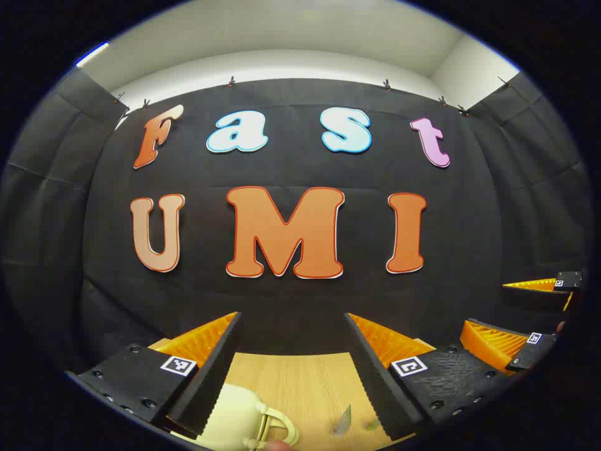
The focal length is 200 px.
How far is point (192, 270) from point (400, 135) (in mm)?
895

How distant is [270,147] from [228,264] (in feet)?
1.388

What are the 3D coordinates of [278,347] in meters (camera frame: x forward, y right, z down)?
(0.544, -0.070, 0.455)

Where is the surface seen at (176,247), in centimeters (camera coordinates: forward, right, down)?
(53.8, -38.6, 7.5)

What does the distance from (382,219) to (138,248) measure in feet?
2.713

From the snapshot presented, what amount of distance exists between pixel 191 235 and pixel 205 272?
13.5cm

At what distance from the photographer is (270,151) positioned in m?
0.577

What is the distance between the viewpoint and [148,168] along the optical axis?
0.545 meters

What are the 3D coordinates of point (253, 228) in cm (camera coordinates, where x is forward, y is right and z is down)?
(55.1, -13.3, 0.9)

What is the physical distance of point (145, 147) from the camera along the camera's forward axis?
54.9cm

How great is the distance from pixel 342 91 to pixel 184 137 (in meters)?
0.636

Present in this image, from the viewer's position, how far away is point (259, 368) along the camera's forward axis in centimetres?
54.2

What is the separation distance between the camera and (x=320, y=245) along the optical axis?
0.559 metres

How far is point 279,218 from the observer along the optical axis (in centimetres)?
55.8

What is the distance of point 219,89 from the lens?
1.925 ft

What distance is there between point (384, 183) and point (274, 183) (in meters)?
0.344

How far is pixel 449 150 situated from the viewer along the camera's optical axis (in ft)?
2.052

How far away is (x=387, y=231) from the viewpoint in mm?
582
